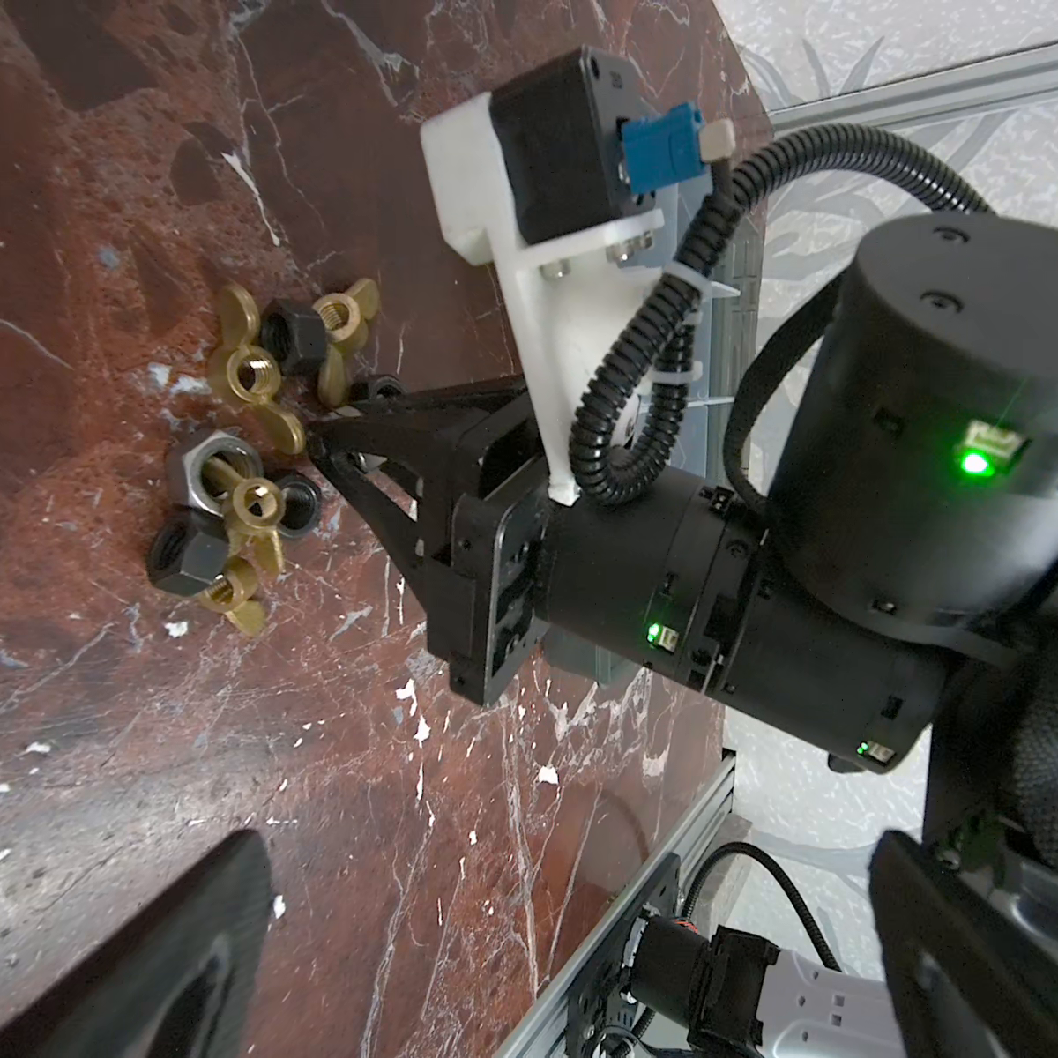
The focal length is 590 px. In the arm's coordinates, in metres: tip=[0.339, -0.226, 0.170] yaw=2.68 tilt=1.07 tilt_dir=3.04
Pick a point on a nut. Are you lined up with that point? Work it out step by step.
Nut: pixel (187, 548)
Spot straight below the gripper: (114, 670)
Error right in the image ≈ 0.012 m
Error up in the image ≈ 0.034 m
Image right, in the arm's axes = (cos(yaw), sin(yaw)) = (cos(2.68), sin(2.68)) = (-0.895, 0.445)
Image up, in the arm's axes = (-sin(yaw), cos(yaw)) = (-0.445, -0.895)
Move = error right × image right + error up × image up = 0.012 × (-0.895, 0.445) + 0.034 × (-0.445, -0.895) = (-0.026, -0.025) m
Target = tip + move = (0.339, -0.226) + (-0.026, -0.025) = (0.313, -0.251) m
Length of the move = √((-0.026)² + (-0.025)²) = 0.036 m
Lined up (within 0.02 m)? 0.036 ≥ 0.02, so no
